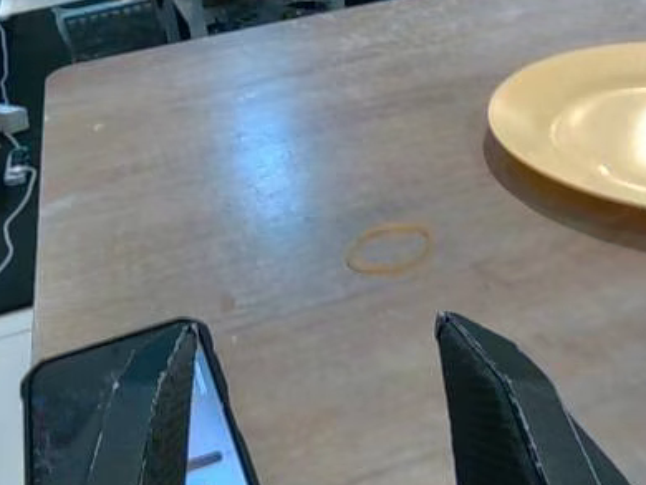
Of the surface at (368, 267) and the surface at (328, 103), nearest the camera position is the surface at (368, 267).
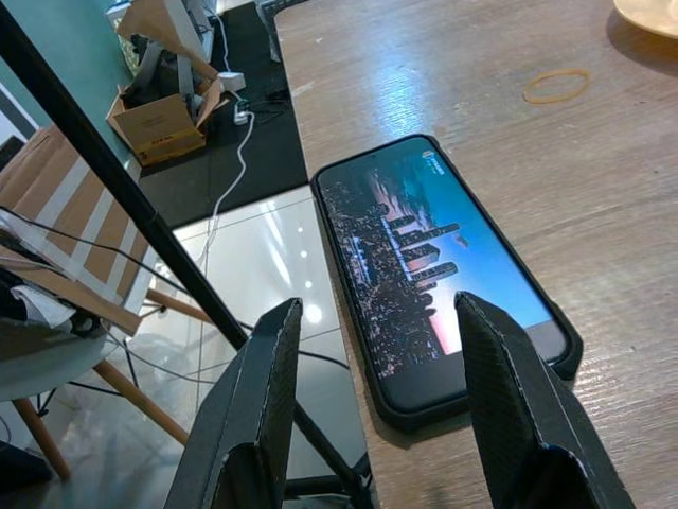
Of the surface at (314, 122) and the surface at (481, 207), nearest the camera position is the surface at (481, 207).
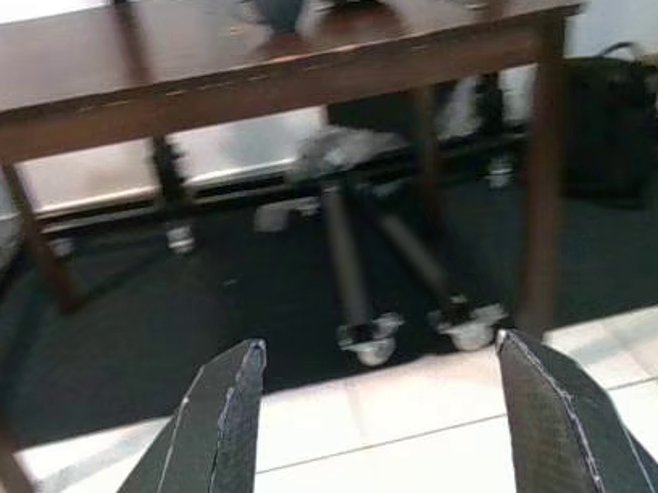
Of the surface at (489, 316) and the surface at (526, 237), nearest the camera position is the surface at (526, 237).
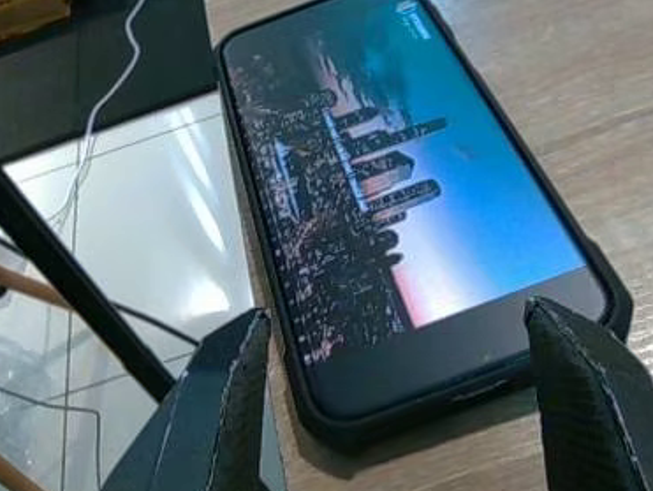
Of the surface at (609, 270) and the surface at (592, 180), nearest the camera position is the surface at (609, 270).
